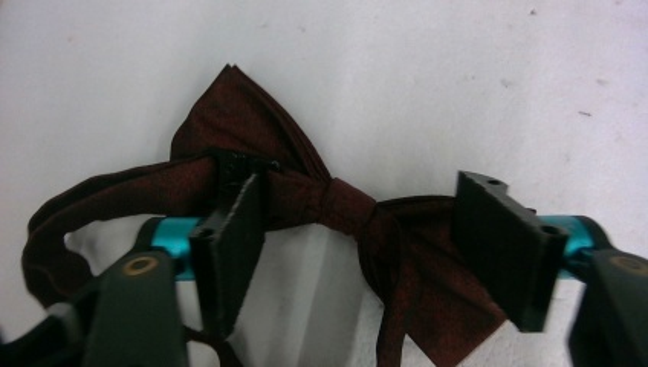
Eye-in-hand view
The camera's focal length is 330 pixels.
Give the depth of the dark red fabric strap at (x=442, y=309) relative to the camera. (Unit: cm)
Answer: 9 centimeters
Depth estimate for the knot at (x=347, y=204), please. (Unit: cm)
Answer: 9 centimeters
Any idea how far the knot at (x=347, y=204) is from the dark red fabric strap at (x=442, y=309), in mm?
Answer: 39 millimeters
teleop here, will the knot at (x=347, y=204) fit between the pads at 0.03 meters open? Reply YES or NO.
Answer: YES
